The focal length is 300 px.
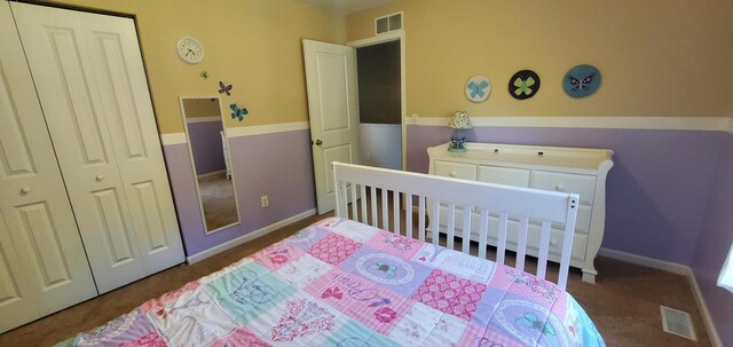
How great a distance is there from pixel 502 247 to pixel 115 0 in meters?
2.71

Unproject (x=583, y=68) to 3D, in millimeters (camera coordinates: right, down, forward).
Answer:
(1563, -759, 2131)

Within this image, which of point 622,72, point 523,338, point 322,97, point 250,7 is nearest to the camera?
point 523,338

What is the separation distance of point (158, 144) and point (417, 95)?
2.28 metres

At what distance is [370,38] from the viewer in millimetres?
3156

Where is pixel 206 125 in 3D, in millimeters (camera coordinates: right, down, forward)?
(-1288, -388, 2387)

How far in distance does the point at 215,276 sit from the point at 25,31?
1.79 meters

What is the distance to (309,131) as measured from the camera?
318 cm

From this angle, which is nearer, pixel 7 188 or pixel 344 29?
pixel 7 188

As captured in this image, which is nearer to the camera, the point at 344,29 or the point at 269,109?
the point at 269,109

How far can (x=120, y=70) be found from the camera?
1.96 metres

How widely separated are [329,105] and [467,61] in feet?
4.78

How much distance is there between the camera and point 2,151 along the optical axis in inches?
64.5

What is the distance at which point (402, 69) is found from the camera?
3.03 m

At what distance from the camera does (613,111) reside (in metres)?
2.08

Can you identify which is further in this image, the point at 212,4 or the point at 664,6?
the point at 212,4

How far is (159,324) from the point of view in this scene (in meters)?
0.96

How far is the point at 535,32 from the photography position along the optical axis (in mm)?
2268

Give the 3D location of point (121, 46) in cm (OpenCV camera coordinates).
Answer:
(-160, -83, 194)

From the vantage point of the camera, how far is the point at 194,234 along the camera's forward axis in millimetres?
2445

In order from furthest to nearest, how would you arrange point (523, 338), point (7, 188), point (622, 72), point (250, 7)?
point (250, 7) → point (622, 72) → point (7, 188) → point (523, 338)

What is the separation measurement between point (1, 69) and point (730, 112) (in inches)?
162

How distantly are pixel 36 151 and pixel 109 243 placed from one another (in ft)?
2.33
